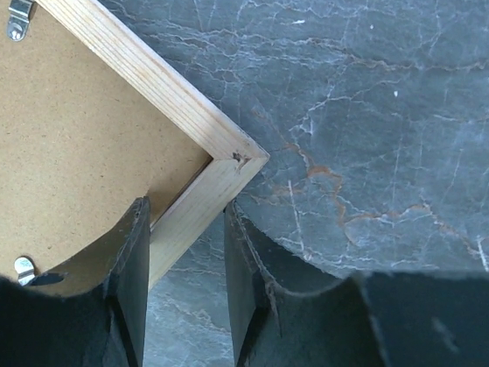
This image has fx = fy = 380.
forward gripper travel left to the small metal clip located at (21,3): 56 mm
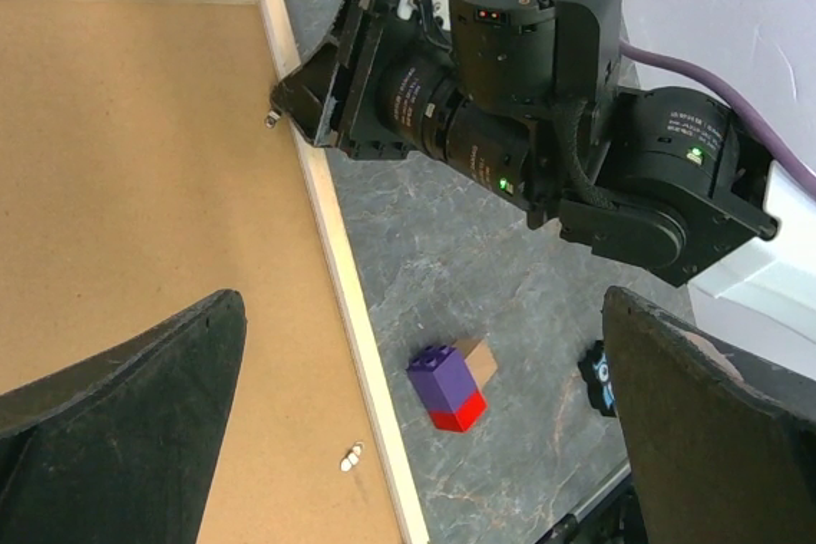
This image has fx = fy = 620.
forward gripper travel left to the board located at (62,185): 146 mm
